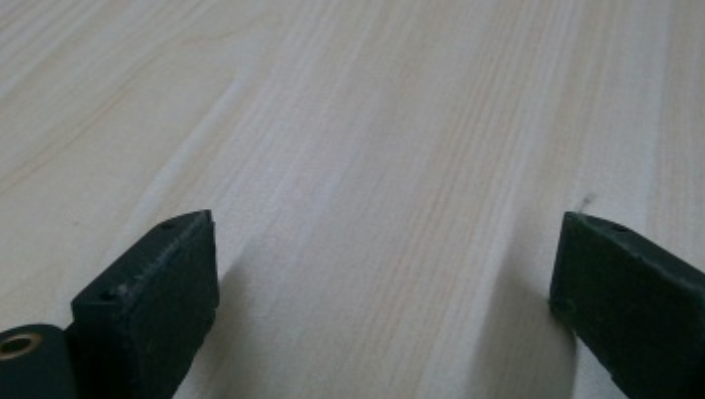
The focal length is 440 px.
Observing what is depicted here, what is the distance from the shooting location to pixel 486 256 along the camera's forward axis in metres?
0.107

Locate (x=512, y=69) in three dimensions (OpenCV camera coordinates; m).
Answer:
(0.051, -0.041, 0.140)

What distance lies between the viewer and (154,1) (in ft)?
0.504

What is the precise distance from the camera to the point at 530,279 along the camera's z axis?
10.5cm

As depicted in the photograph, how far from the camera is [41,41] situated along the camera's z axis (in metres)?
0.143

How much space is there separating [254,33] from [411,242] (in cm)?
9.0

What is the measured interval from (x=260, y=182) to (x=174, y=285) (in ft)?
0.167

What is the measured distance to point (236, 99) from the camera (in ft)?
0.430

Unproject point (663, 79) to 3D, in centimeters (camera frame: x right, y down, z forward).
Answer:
(9.8, -3.8, 13.9)

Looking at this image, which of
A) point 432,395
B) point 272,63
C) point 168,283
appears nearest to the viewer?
point 168,283

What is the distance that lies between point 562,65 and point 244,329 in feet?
0.409

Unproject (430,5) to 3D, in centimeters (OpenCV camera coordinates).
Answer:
(2.7, -6.8, 15.5)

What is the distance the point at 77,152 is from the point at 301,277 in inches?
2.92

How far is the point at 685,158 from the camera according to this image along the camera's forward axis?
12.4 cm

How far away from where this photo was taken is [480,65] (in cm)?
14.0

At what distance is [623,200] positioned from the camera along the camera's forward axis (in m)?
0.116

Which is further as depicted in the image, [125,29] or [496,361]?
[125,29]

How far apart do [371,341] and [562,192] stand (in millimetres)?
65

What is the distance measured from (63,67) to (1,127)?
0.027 m

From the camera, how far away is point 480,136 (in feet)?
0.414

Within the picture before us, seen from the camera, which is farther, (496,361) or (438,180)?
(438,180)

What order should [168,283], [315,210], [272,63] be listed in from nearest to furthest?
[168,283] < [315,210] < [272,63]
